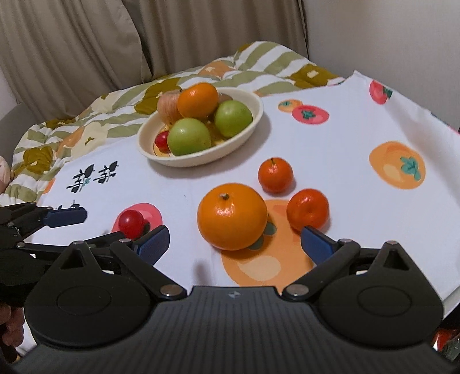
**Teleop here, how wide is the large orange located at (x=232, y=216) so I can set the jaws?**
6.1 cm

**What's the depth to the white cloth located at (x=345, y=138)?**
26.8 cm

